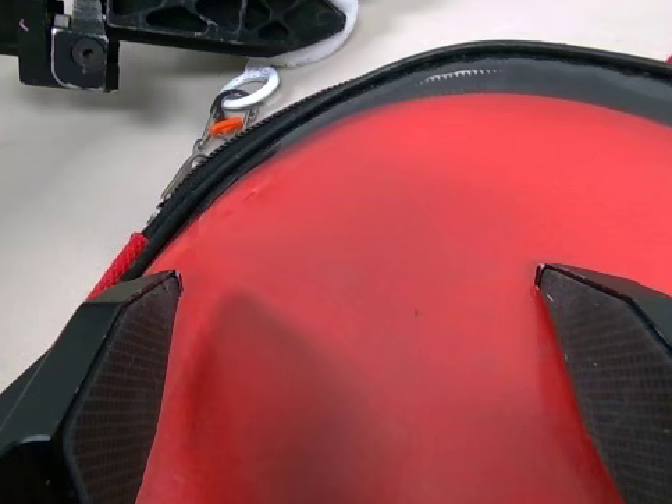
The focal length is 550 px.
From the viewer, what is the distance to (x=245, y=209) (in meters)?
0.13

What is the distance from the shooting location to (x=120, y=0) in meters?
0.16

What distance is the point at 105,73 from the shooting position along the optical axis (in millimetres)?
170

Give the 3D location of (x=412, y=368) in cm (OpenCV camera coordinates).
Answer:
(1.4, 2.2, 10.5)

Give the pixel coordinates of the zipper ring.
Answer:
(253, 84)

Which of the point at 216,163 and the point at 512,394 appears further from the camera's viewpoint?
the point at 216,163

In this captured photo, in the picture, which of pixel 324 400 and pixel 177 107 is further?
pixel 177 107

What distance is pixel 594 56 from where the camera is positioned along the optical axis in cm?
15.7

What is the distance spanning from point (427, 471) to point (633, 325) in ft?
0.14

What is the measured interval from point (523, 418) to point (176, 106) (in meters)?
0.16

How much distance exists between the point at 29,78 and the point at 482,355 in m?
0.16

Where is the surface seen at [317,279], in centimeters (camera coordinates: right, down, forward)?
(-0.4, 0.6, 11.6)

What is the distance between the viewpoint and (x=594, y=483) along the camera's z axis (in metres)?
0.09

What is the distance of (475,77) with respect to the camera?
6.23 inches

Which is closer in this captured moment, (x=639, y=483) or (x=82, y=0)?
(x=639, y=483)

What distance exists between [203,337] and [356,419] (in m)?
0.04

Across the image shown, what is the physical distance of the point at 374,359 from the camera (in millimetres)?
105

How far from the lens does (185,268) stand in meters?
0.12
